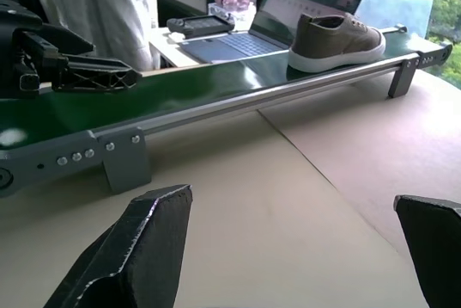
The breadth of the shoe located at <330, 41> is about 7 centimeters.
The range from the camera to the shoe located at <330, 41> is 45 centimeters.
